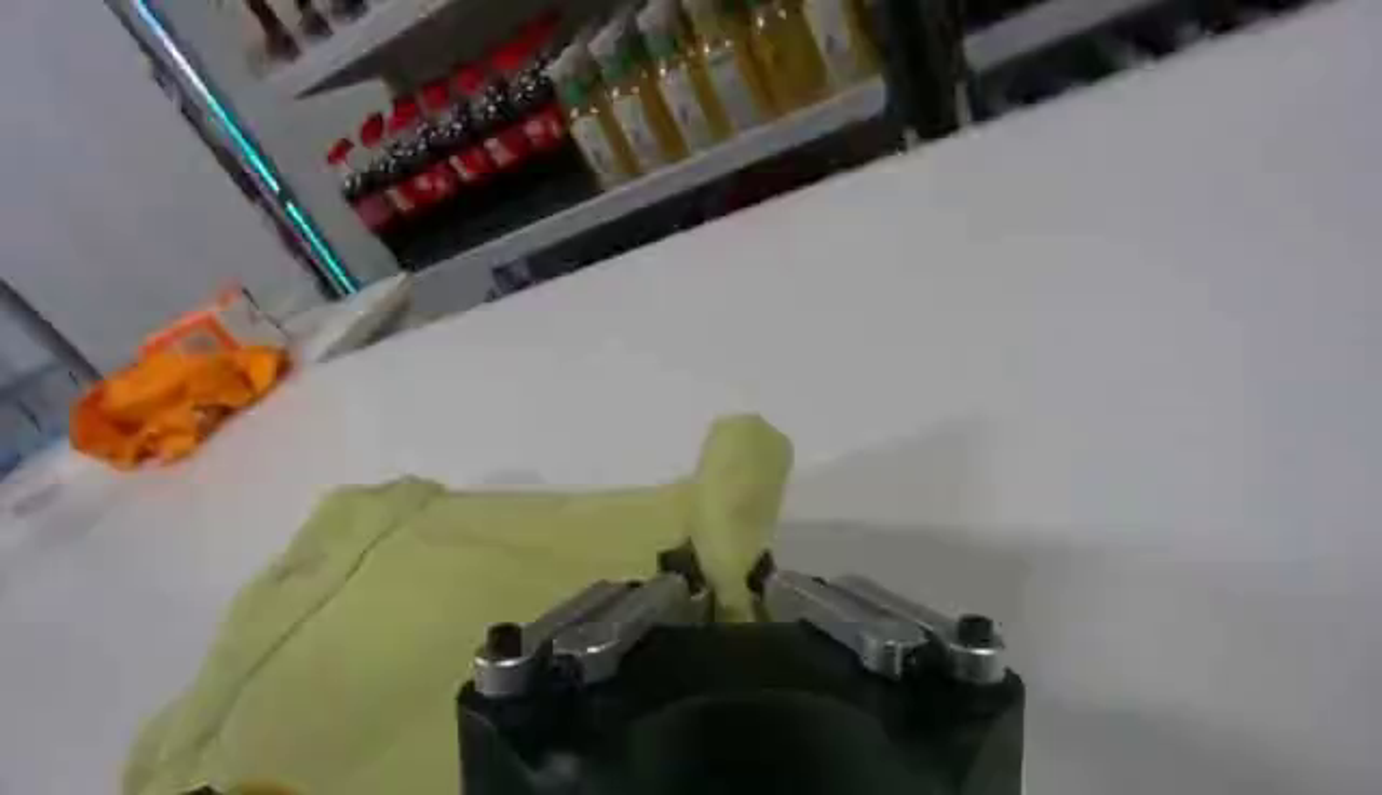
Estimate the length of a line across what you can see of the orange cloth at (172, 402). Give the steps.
Physical size ≈ 23.4 cm
Edge pixels: (82, 451), (274, 348)
Size in pixels = √((274 - 82)² + (451 - 348)²) = 218 px
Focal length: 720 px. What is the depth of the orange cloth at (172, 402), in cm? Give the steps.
Depth = focal length × physical size / size in pixels = 720 × 23.4 / 218 = 77.3 cm
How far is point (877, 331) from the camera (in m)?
0.33
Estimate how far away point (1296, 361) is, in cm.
21.2
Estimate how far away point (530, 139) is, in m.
1.06
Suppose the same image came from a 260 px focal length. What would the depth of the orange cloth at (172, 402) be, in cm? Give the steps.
Depth = focal length × physical size / size in pixels = 260 × 23.4 / 218 = 27.9 cm
